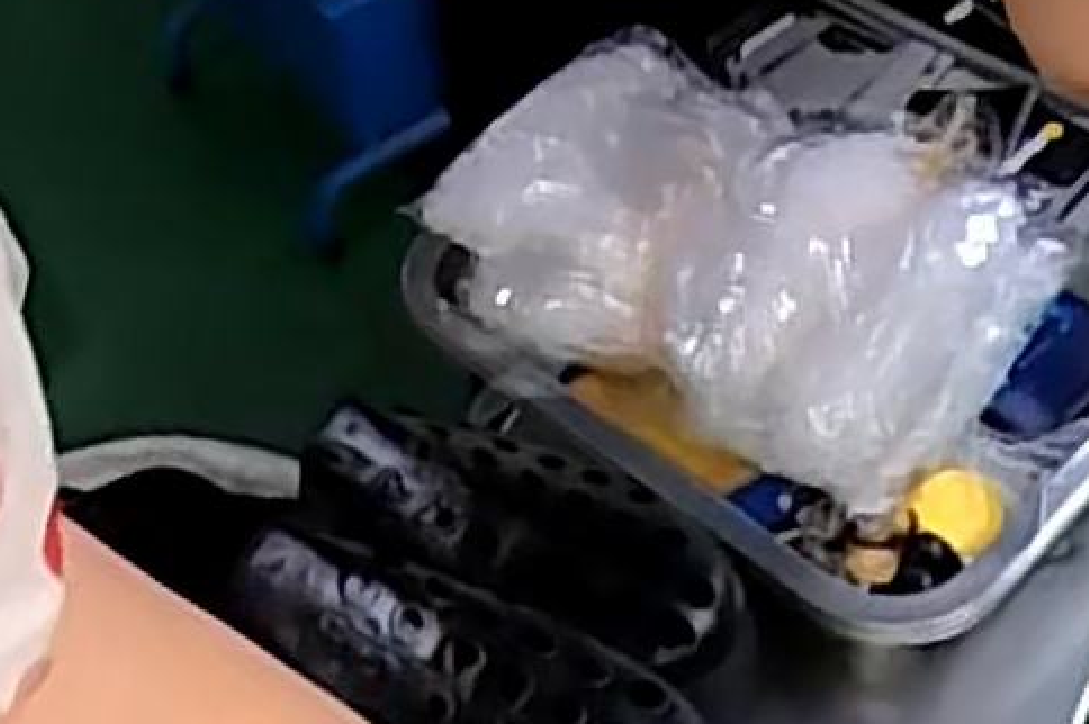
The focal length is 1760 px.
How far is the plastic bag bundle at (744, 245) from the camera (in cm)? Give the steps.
Edge pixels: (490, 126), (1006, 379)
True size ≈ 21.0 cm
Size in the image = sqrt((1006 - 490)^2 + (379 - 126)^2) = 575 px
Distance = focal length * true size / size in the image = 1760 * 21.0 / 575 = 64.3 cm
